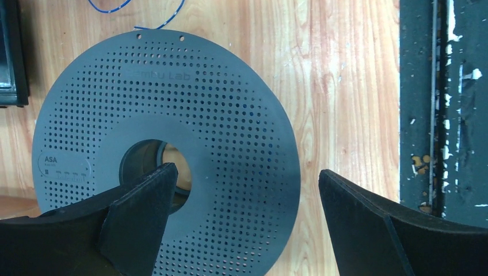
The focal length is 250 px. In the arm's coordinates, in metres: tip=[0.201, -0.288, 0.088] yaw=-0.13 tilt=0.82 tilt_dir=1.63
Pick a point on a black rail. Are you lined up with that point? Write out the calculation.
Black rail: at (443, 115)
Spot straight below the gripper: (250, 168)
Error right in the image ≈ 0.144 m
Error up in the image ≈ 0.039 m
Image right, in the arm's axes = (cos(yaw), sin(yaw)) = (cos(-0.13), sin(-0.13)) = (0.992, -0.130)
Image up, in the arm's axes = (-sin(yaw), cos(yaw)) = (0.130, 0.992)
Move = error right × image right + error up × image up = 0.144 × (0.992, -0.130) + 0.039 × (0.130, 0.992) = (0.148, 0.020) m
New position = tip + move = (0.201, -0.288) + (0.148, 0.020) = (0.349, -0.268) m
Distance to move = √(0.148² + 0.020²) = 0.149 m
Lined up (within 0.02 m)? 0.149 ≥ 0.02, so no
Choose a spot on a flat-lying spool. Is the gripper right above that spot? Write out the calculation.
Flat-lying spool: at (230, 98)
Spot straight below the gripper: (250, 168)
Error right in the image ≈ -0.014 m
Error up in the image ≈ 0.045 m
Image right, in the arm's axes = (cos(yaw), sin(yaw)) = (cos(-0.13), sin(-0.13)) = (0.992, -0.130)
Image up, in the arm's axes = (-sin(yaw), cos(yaw)) = (0.130, 0.992)
Move = error right × image right + error up × image up = -0.014 × (0.992, -0.130) + 0.045 × (0.130, 0.992) = (-0.008, 0.046) m
New position = tip + move = (0.201, -0.288) + (-0.008, 0.046) = (0.193, -0.242) m
Distance to move = √((-0.008)² + 0.046²) = 0.047 m
Lined up (within 0.02 m)? 0.047 ≥ 0.02, so no
